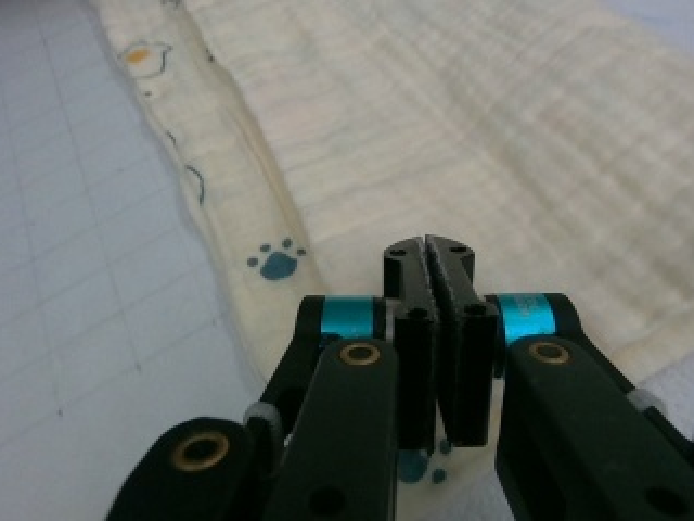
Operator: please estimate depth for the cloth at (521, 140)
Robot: It's about 148 mm away.
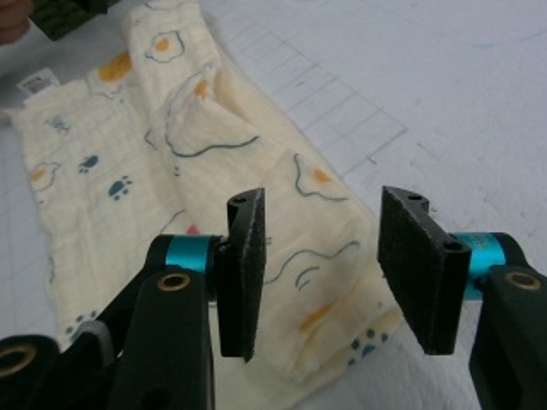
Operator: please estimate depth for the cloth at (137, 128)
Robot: It's about 252 mm away.
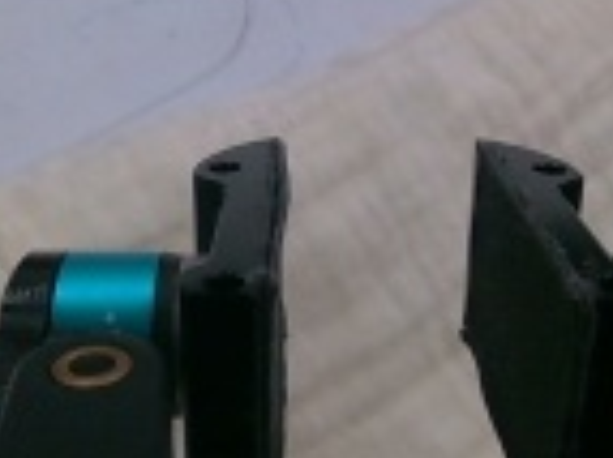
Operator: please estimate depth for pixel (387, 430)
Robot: It's about 149 mm away.
